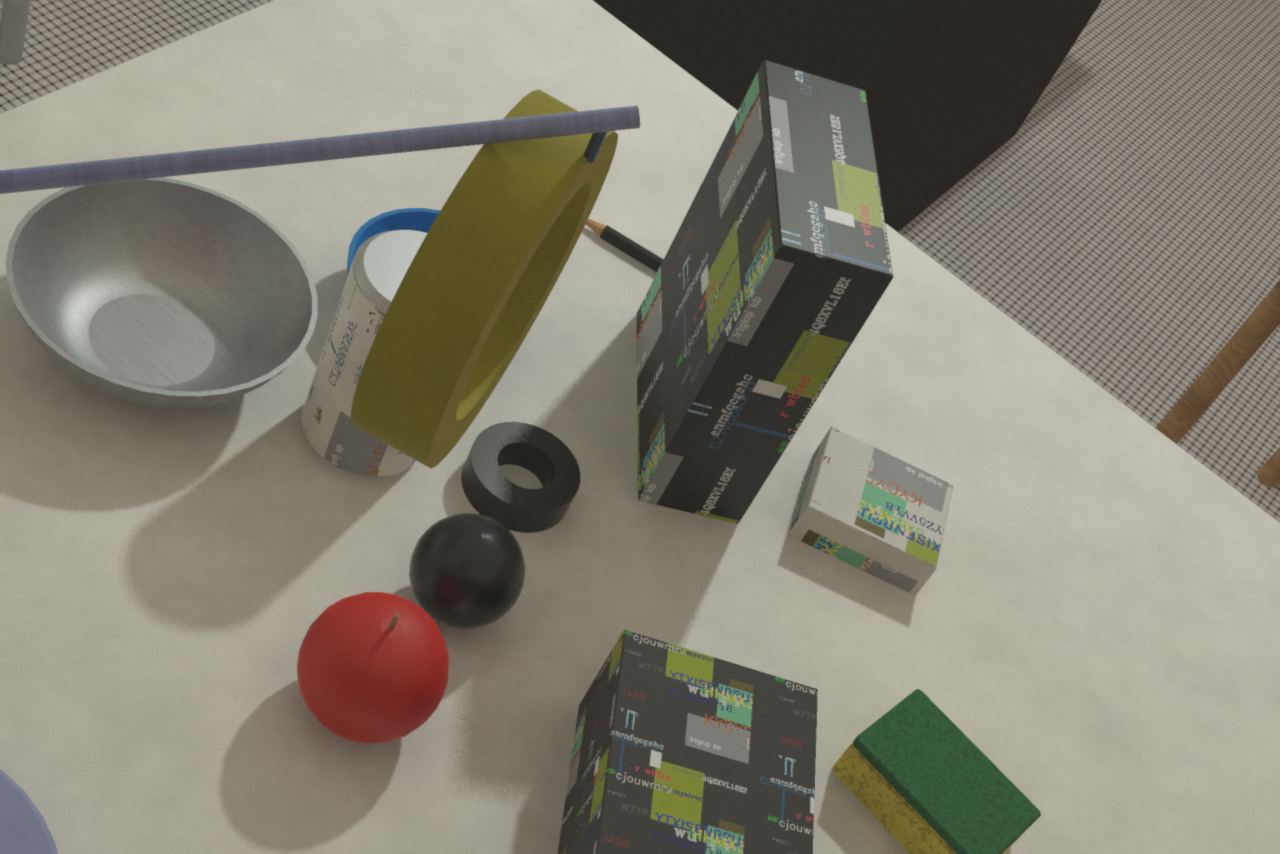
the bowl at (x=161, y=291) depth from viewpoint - 984 millimetres
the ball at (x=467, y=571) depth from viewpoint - 873 millimetres
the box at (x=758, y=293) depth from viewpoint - 900 millimetres
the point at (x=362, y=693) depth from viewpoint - 807 millimetres
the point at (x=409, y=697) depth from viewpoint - 815 millimetres
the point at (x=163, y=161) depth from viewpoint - 458 millimetres
